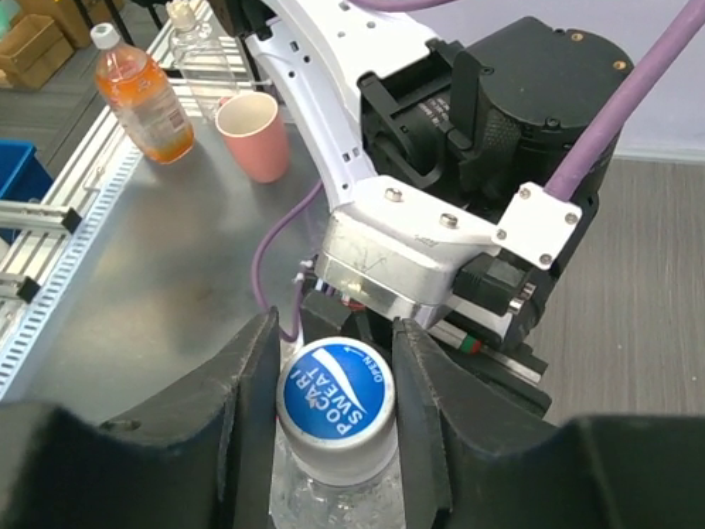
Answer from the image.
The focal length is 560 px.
Q: Need depth of the surface at <13, 334> from the camera.
A: 70.4 cm
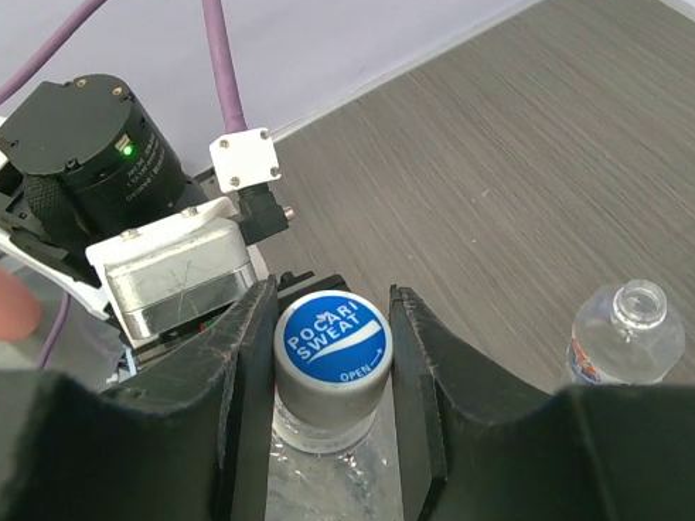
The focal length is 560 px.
Q: Need depth of the surface at <554, 276> from the camera.
A: 57.2 cm
